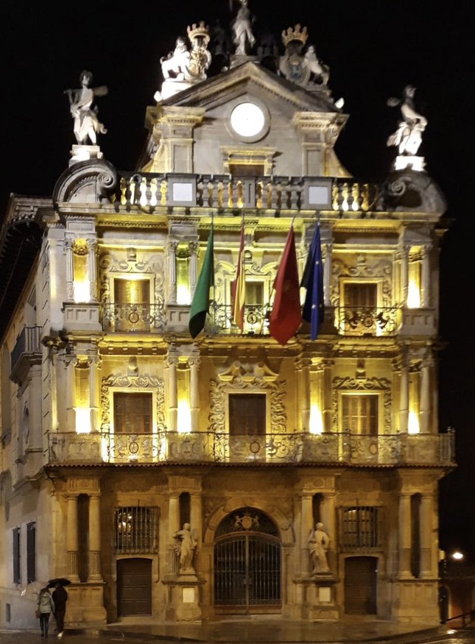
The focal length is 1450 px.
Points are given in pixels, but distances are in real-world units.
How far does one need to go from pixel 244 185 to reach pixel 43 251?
686 cm

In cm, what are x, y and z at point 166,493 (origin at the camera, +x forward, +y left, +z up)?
(4497, 221, -531)

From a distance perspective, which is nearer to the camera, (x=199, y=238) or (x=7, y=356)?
(x=199, y=238)

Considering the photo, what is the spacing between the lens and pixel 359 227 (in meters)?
46.4

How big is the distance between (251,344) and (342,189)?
225 inches

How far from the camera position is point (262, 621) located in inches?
1758

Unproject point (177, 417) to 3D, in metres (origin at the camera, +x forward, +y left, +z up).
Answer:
(44.69, 1.86, -2.94)

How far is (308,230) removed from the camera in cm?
4578

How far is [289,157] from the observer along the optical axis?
1848 inches

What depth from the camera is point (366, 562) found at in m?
46.2

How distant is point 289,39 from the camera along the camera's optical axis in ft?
156

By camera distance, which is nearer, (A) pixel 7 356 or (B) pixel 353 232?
(B) pixel 353 232

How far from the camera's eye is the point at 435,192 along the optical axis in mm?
46336

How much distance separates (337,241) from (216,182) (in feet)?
14.1

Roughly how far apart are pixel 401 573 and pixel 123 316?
1177cm

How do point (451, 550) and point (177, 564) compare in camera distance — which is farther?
point (451, 550)

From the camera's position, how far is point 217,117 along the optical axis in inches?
1834

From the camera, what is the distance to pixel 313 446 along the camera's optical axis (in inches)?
1764

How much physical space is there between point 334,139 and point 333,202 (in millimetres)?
2659

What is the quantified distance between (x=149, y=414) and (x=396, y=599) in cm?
959

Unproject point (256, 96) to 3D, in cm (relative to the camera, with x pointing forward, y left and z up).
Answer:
(4700, -62, 729)
